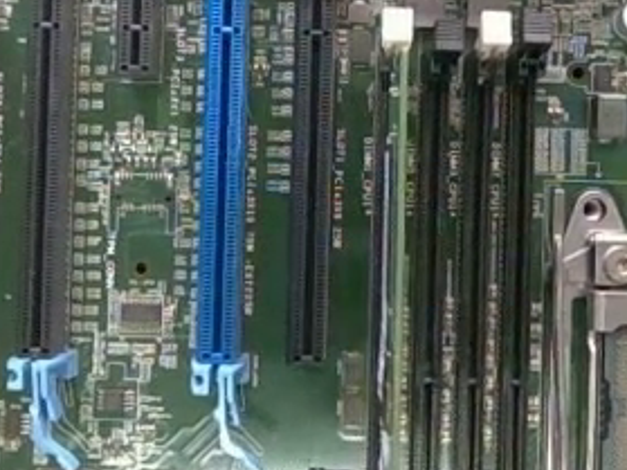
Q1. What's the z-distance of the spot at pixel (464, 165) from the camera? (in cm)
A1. around 20.9 cm

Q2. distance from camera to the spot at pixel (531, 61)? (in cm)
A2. around 19.5 cm

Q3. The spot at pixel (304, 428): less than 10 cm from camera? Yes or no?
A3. no

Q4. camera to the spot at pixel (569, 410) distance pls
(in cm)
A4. around 21.0 cm

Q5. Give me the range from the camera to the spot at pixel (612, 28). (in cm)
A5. around 20.7 cm

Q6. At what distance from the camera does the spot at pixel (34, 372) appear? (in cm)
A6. around 20.2 cm

